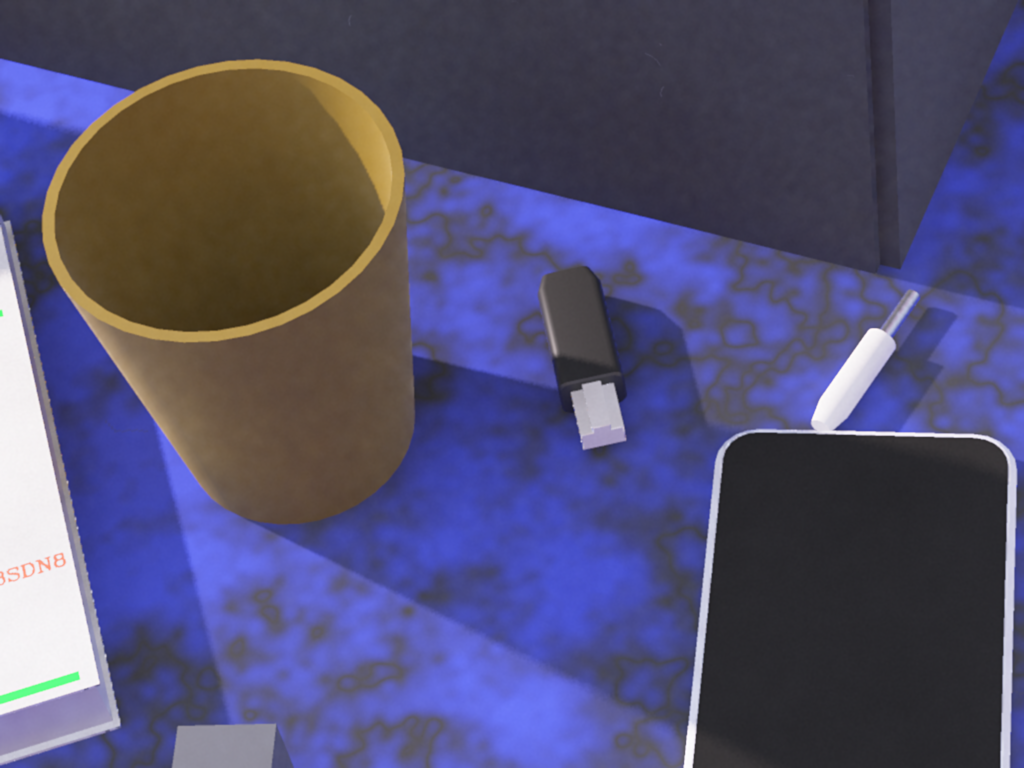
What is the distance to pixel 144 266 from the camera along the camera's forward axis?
0.723 m

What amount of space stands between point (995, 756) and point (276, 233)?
23.6cm

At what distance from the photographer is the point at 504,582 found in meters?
0.714

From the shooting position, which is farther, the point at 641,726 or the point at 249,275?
the point at 249,275

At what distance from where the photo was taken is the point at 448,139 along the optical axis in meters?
0.790

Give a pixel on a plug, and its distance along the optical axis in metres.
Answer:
[861,368], 0.729 metres

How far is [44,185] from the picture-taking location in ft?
2.689

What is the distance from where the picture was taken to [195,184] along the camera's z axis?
0.722 meters

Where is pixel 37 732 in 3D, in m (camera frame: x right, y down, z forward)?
(-0.120, 0.088, 0.698)

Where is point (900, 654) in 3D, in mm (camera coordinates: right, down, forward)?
(95, 66, 676)

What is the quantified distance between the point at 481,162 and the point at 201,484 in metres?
0.130

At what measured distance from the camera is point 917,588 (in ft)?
2.251

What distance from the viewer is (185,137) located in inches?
28.02

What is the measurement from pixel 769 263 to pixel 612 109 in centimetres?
6.3

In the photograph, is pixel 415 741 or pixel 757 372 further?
pixel 757 372

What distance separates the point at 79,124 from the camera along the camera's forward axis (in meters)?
0.833

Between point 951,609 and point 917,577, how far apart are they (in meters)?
0.013
